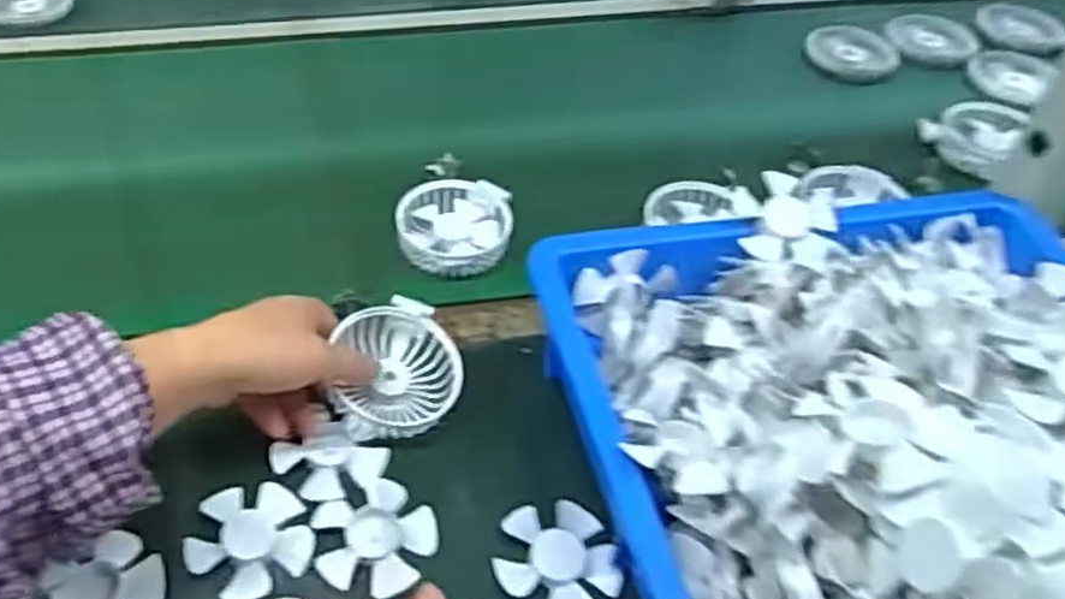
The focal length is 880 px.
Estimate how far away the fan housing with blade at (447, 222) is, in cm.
71.3
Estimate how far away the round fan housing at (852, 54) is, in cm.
94.5
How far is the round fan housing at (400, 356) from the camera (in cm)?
59.8
